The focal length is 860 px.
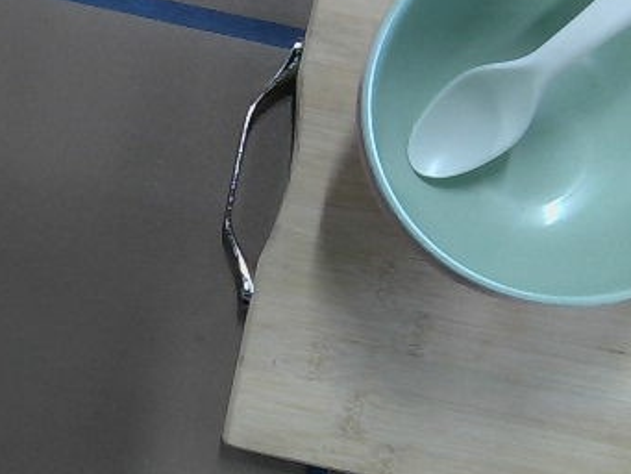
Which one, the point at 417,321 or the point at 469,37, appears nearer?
the point at 469,37

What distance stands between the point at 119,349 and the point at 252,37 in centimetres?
14.8

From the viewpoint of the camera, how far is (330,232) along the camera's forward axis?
36.3 centimetres

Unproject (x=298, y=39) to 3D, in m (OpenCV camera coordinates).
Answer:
(-0.008, -0.085, 0.375)

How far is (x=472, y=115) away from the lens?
33.7 centimetres

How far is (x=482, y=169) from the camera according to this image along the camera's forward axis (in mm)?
351

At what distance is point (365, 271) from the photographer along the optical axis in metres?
0.364

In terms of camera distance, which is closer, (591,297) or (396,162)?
(591,297)

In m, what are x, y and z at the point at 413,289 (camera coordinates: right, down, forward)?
(0.041, 0.022, 0.365)

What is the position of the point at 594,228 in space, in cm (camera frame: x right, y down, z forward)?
(10.5, -0.3, 33.8)

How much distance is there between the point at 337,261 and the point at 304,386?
5.4 centimetres

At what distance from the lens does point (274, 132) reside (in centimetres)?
37.5

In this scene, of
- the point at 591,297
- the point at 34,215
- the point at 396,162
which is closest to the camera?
the point at 591,297

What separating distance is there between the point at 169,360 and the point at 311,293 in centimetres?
6.8

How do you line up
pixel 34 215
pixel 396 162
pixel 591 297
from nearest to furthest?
pixel 591 297 < pixel 396 162 < pixel 34 215

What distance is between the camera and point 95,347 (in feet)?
1.188

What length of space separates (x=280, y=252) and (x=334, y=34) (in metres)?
0.095

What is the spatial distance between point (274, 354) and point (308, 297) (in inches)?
1.10

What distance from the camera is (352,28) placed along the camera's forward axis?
0.368 metres

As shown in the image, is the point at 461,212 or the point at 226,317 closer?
the point at 461,212

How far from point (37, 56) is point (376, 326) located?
18.8cm

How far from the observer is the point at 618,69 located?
34.2 cm

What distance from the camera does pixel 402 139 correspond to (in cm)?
33.8
